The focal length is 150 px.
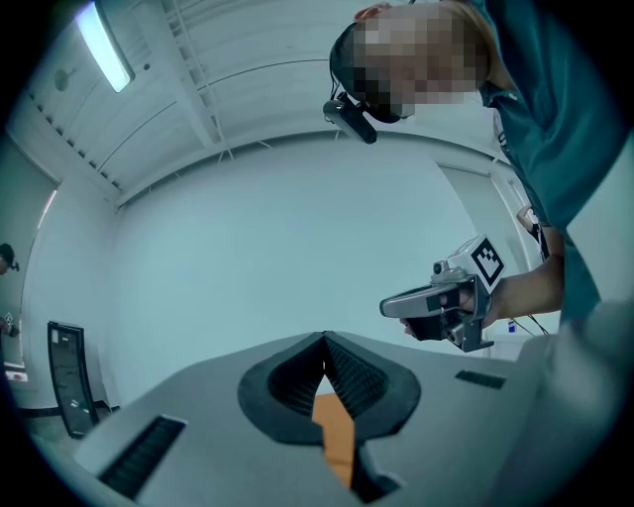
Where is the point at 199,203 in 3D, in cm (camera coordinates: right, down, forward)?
(-98.6, -42.6, 101.9)

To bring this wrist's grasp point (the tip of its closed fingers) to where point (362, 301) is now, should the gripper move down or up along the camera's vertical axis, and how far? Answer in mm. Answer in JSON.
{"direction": "down", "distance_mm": 199}

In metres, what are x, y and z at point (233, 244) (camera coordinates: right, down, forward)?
(-0.550, -0.067, 0.894)

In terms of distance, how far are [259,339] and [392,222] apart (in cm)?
106.0

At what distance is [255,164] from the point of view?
3.612 ft

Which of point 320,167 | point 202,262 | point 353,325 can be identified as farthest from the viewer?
point 320,167

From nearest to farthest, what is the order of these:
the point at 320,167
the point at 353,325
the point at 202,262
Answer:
the point at 353,325, the point at 202,262, the point at 320,167

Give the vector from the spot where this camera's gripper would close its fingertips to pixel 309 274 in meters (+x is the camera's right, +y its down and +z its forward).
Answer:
(-0.055, 0.059, 0.707)

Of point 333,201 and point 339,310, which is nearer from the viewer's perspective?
point 339,310

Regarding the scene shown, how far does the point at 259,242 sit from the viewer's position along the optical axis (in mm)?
889

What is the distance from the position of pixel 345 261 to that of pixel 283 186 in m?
0.689

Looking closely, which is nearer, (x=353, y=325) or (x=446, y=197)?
(x=353, y=325)

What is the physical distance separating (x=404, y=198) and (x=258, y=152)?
1.300 m

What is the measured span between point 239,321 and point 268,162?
1197 millimetres

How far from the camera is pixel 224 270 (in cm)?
84.5

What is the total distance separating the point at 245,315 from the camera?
76.4 centimetres

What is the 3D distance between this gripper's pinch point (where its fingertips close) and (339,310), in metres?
0.695

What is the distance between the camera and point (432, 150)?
4.017 feet

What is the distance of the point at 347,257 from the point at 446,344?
818mm

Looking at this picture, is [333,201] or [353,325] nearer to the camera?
[353,325]

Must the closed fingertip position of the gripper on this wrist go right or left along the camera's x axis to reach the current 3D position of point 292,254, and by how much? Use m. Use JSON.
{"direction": "left", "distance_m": 0.154}

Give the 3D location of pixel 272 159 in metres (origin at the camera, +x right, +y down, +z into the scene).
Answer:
(-0.379, -0.796, 1.106)

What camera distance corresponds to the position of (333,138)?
1.169m

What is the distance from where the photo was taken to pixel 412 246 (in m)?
0.840

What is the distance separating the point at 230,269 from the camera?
2.772ft

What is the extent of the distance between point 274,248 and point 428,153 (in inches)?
65.87

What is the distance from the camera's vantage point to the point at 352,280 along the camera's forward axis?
0.796 meters
